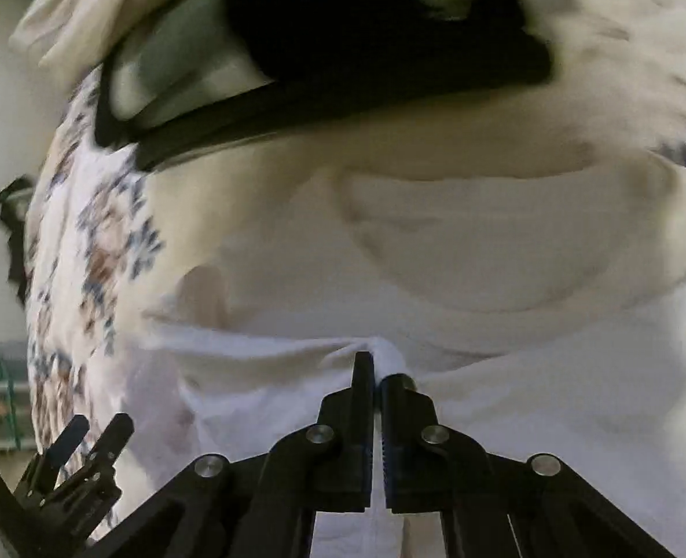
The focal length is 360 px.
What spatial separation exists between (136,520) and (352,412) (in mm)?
58

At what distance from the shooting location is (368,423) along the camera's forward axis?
3.15 inches

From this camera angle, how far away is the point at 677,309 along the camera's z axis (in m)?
0.09

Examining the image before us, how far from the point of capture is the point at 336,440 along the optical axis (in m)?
0.07

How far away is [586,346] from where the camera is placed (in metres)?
0.10

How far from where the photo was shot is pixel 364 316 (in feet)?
0.45

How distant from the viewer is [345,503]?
2.41 inches

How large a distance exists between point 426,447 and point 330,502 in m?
0.02

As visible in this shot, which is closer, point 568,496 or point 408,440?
point 568,496

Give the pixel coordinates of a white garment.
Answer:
[553, 399]

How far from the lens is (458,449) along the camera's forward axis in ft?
0.22

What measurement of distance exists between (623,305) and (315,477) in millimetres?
114

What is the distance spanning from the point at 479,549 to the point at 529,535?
1.3cm

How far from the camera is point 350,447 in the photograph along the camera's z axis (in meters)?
0.07

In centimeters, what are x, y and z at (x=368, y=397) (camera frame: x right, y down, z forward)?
(0.6, 3.2, 9.1)

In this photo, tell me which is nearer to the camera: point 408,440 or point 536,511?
point 536,511

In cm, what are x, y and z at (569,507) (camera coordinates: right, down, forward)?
(4.1, 4.4, 4.6)
